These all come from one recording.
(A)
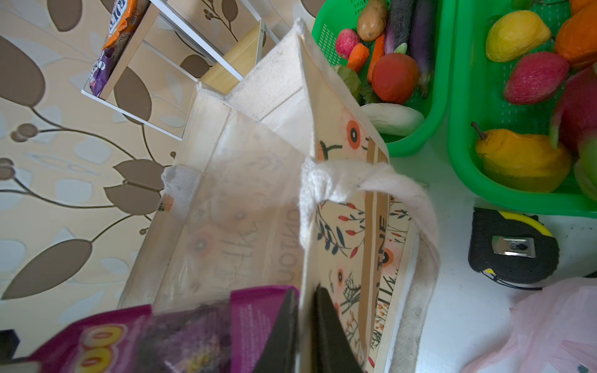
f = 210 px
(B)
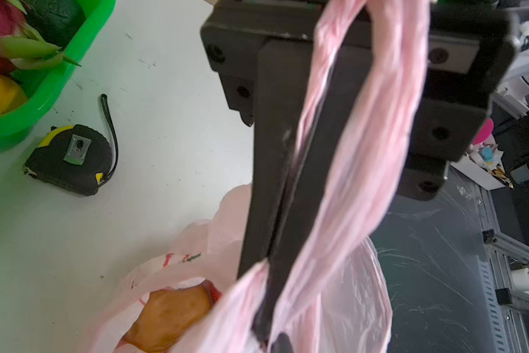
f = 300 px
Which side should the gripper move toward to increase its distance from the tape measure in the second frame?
right
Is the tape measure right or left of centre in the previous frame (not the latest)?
right
